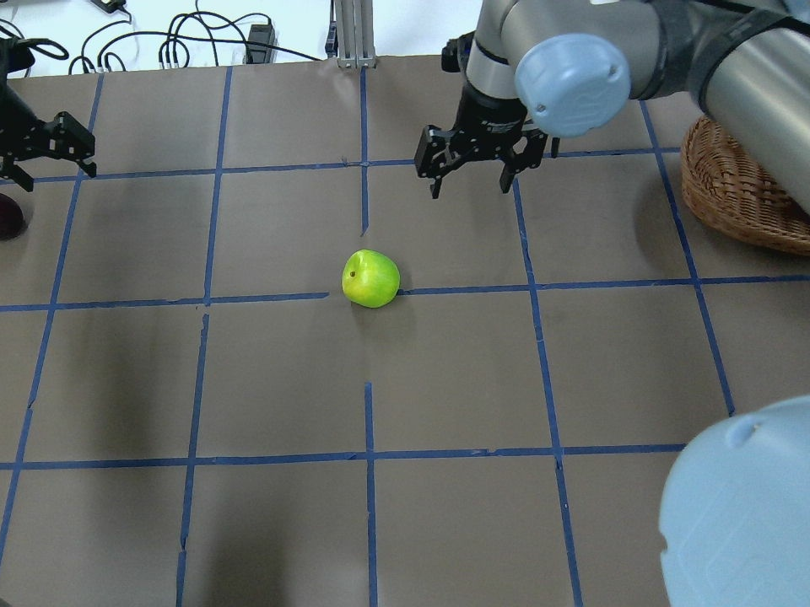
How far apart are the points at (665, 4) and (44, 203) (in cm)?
93.1
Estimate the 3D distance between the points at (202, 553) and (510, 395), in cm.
45.2
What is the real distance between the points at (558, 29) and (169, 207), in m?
0.70
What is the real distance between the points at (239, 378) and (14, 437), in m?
0.32
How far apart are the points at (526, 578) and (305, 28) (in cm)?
108.9
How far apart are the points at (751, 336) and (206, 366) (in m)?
0.77
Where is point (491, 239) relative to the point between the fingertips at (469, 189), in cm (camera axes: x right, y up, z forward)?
6.3, -4.8, 15.0
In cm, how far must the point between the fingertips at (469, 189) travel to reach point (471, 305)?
18.5
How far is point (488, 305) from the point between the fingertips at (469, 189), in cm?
18.9
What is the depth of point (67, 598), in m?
0.73
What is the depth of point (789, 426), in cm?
20.7
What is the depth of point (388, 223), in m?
0.93
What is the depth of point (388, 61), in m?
1.07
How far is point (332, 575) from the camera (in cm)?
72.7
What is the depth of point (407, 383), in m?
0.83
